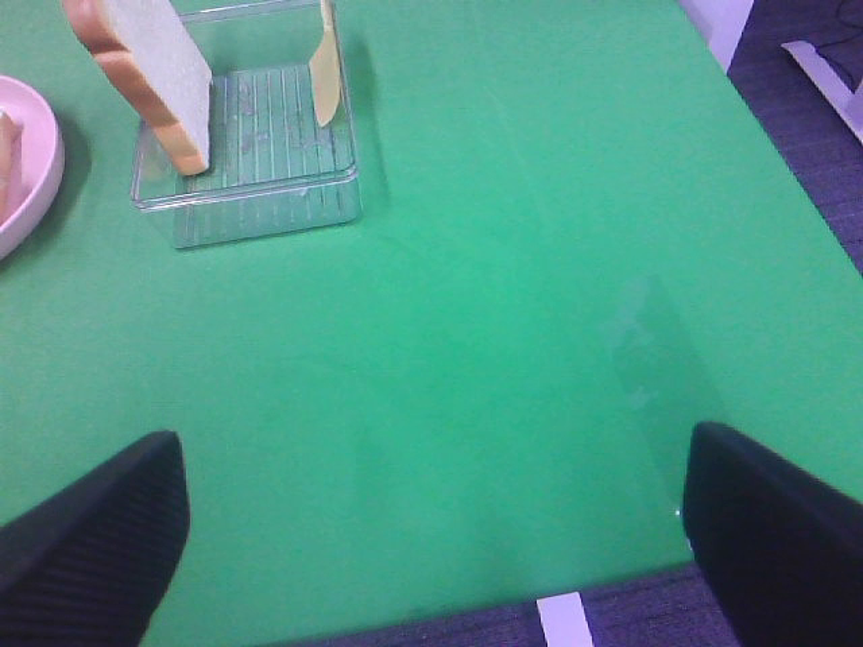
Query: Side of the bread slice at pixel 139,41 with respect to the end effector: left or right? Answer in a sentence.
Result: The lateral correction needed for the bread slice at pixel 139,41 is to the left.
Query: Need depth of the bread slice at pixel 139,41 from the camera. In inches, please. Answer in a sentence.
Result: In camera coordinates, the bread slice at pixel 139,41 has a depth of 15.6 inches.
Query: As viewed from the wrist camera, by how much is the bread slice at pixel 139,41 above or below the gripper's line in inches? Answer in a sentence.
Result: In the gripper frame, the bread slice at pixel 139,41's up/down displacement from the approach line is 2.8 inches up.
